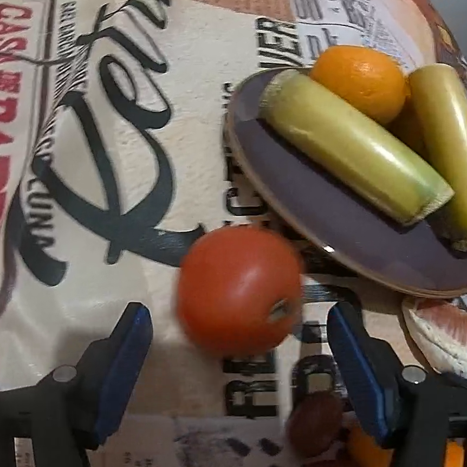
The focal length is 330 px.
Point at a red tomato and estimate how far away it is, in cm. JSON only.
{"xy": [240, 291], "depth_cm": 10.3}
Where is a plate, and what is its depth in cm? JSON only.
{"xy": [322, 204], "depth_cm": 16.5}
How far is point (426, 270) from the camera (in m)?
0.151
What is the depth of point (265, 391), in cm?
12.3
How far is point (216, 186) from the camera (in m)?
0.167
